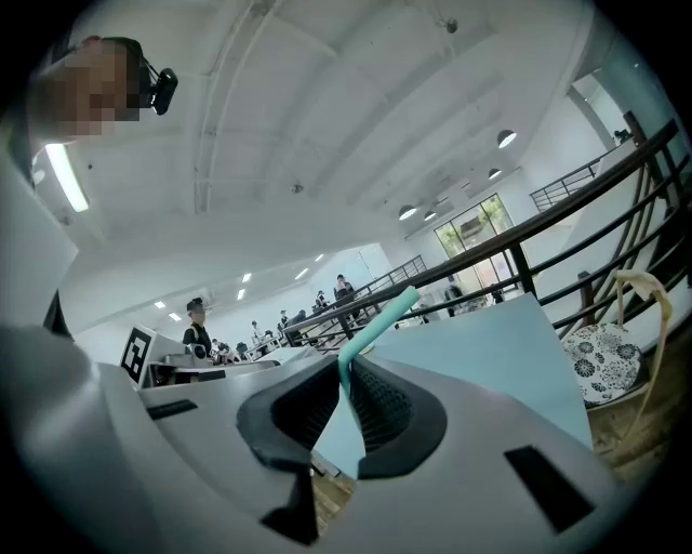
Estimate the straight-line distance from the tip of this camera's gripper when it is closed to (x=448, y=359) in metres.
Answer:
0.603

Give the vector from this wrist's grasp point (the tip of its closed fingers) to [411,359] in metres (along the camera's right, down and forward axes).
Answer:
(0.295, 0.312, 0.521)

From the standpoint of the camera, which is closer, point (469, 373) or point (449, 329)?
point (469, 373)

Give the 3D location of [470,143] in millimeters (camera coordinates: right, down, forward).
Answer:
(3867, -4037, 3393)

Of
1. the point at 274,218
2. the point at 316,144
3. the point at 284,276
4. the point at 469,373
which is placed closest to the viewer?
the point at 469,373

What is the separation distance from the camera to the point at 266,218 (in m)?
3.156

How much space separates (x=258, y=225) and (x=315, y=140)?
6.490 feet

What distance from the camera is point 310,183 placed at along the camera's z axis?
3497mm

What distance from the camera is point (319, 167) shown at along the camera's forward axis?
3155 millimetres

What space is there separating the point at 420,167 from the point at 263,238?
484.3 cm

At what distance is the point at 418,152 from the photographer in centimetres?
358.7

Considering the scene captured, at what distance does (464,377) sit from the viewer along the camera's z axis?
0.373m

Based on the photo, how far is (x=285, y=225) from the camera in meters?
3.443

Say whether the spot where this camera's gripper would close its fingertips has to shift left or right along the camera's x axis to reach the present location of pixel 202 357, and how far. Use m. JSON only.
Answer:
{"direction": "left", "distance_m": 0.176}

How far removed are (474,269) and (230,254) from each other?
8.119 m

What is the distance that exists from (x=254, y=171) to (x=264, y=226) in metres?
1.097

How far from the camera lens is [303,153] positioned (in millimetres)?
2629

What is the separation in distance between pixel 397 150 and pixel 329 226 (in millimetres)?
2679

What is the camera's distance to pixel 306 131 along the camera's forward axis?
221.2cm

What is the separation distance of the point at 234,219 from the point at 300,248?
1498mm

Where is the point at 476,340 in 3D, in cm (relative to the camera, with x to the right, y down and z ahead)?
(50.4, 25.0, 49.9)

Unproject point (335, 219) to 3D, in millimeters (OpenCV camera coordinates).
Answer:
(-254, -1615, 4543)

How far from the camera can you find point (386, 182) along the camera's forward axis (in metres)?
4.466

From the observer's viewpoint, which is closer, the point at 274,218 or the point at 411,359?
the point at 411,359

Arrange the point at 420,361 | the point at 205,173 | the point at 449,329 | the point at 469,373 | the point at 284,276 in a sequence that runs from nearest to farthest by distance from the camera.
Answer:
the point at 469,373, the point at 420,361, the point at 449,329, the point at 205,173, the point at 284,276

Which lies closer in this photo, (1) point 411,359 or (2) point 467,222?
(1) point 411,359

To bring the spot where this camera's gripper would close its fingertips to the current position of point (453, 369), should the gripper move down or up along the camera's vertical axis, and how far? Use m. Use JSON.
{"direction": "down", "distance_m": 0.258}
